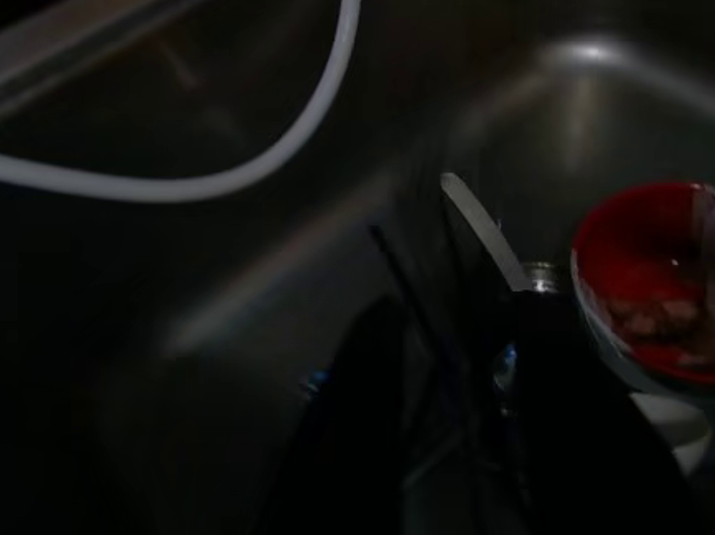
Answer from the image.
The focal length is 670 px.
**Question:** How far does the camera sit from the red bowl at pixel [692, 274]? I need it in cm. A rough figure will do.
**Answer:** 36

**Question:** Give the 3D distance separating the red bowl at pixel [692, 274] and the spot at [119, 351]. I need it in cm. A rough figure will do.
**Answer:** 31

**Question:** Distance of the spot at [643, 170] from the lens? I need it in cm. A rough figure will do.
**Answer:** 43

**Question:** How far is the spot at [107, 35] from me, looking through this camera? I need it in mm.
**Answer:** 281

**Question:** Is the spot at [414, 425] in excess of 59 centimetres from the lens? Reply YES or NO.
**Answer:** NO

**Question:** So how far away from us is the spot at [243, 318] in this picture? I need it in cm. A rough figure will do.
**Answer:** 39

